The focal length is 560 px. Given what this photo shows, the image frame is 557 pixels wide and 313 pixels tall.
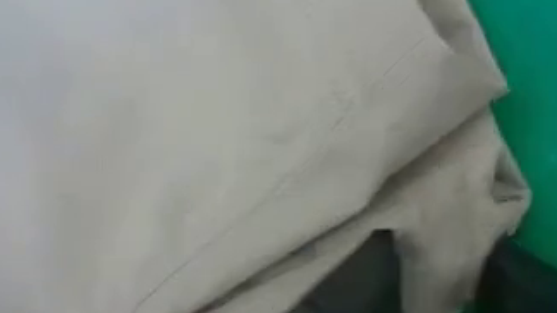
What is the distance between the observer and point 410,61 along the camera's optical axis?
0.114 meters

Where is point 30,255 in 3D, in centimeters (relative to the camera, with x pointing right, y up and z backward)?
(-6.2, -2.5, -15.5)

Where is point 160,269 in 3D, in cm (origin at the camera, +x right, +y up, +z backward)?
(-2.7, -2.6, -13.7)

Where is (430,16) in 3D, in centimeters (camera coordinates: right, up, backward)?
(3.3, 3.1, -11.8)

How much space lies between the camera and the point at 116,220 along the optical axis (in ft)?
0.480

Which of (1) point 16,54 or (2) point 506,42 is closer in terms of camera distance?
(2) point 506,42

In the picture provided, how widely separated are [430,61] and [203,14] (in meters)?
0.058

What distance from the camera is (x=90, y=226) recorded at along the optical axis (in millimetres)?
150

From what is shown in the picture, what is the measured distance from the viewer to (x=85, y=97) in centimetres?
15.4

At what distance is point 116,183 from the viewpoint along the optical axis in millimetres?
148

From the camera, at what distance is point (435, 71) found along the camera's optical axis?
110 mm

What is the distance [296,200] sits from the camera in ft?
0.400

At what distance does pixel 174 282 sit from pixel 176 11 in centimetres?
6.5

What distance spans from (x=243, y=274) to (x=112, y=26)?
7.3cm

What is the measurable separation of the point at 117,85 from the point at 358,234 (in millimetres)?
74

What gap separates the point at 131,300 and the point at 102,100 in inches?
1.98

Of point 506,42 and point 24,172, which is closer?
point 506,42

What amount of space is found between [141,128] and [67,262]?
1.52 inches

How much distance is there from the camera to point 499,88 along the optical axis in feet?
0.350

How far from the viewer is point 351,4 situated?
0.123 meters
